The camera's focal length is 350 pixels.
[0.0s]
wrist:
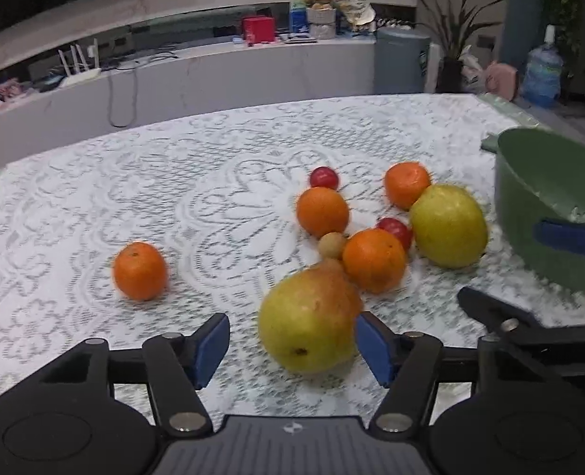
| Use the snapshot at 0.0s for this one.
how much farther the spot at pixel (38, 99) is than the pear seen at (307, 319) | 102.3 centimeters |
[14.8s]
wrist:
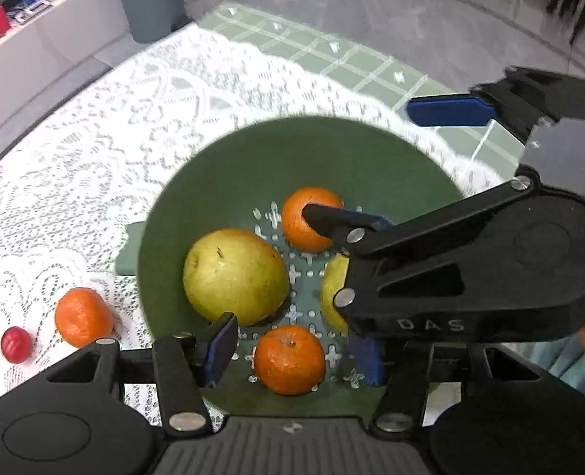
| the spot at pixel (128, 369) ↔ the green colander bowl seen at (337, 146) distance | 20.3 centimeters |
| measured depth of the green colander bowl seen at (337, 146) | 24.6 centimeters |
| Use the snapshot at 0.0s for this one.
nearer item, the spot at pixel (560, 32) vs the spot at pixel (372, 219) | the spot at pixel (372, 219) |
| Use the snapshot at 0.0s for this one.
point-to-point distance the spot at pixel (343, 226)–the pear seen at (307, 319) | 12.6 centimeters |
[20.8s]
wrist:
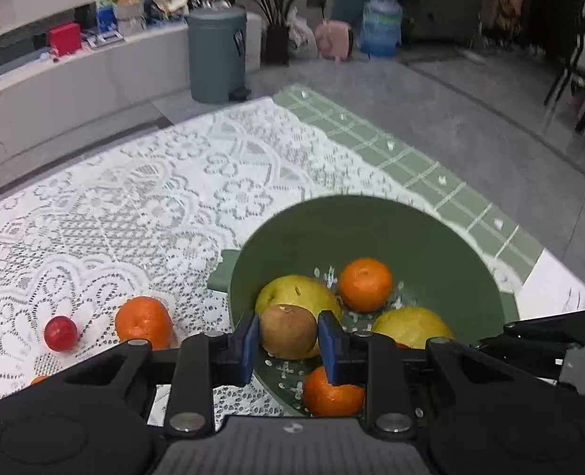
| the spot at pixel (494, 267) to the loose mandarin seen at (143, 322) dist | 36.7 centimeters |
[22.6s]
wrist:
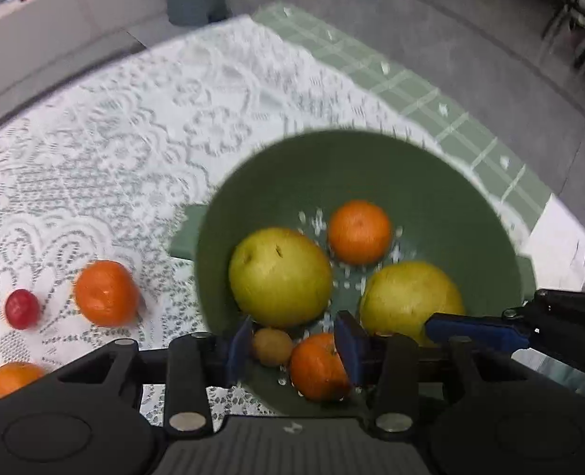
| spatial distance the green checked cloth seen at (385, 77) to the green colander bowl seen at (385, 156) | 23.1 centimeters |
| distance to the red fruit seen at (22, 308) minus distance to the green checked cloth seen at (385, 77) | -21.1 centimeters |
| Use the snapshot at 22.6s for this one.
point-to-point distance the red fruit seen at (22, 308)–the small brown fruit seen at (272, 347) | 19.1 centimeters |
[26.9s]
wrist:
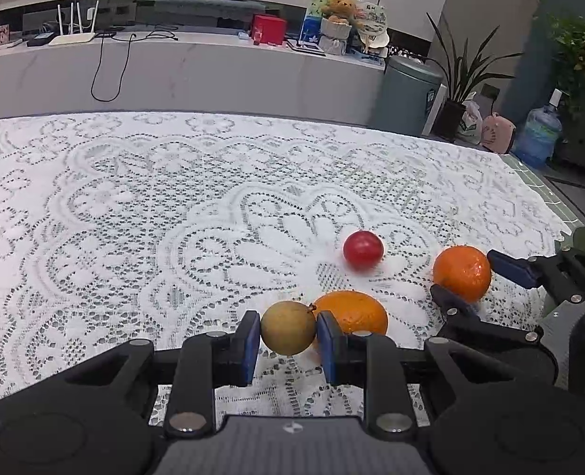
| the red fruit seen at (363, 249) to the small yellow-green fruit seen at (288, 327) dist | 12.7 centimeters |
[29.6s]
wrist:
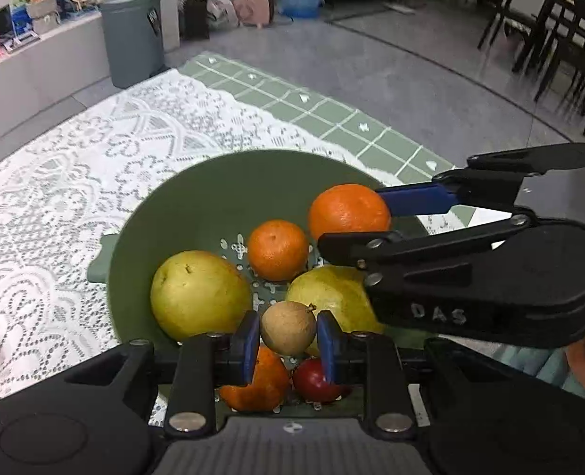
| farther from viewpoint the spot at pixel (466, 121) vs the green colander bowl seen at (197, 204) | the spot at pixel (466, 121) |
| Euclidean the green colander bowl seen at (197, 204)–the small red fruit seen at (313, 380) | 14.6 centimeters |
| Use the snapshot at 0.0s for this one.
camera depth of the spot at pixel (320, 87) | 157.4 centimeters |
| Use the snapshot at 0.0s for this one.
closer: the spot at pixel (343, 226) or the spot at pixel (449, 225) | the spot at pixel (449, 225) |
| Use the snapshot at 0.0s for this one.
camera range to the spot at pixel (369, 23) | 154.6 centimeters |
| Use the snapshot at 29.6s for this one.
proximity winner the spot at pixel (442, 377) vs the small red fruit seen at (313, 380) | the spot at pixel (442, 377) |
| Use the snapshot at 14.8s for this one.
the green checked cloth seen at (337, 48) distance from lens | 41.3 centimeters |
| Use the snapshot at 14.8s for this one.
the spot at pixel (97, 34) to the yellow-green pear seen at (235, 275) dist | 150.2 centimeters |
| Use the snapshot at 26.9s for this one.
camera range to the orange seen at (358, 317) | 18.7 centimeters |
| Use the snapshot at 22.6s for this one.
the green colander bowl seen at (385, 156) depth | 24.6 centimeters |
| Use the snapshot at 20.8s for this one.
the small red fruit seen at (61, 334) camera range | 23.9 centimeters |
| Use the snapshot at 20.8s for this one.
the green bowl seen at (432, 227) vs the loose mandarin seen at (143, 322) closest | the loose mandarin |
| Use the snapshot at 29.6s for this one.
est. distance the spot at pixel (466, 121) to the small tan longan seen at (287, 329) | 152.0 centimeters |
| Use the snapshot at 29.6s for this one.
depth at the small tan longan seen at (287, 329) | 14.0 centimeters |
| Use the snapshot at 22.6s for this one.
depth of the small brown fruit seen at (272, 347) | 20.6 centimeters |
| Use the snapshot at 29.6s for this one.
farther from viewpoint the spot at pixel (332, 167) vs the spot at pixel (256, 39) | the spot at pixel (256, 39) |
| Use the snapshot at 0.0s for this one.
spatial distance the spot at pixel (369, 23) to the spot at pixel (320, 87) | 47.0 centimeters |
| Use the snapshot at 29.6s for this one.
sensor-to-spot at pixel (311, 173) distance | 26.5 centimeters |
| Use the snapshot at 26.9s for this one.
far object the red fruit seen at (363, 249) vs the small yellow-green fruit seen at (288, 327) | the red fruit |
